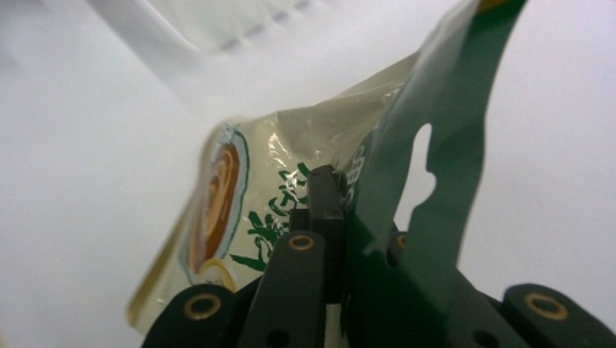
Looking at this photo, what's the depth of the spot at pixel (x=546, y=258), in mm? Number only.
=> 180
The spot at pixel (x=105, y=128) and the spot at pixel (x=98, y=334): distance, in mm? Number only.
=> 126
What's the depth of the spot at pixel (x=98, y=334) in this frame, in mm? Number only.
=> 155
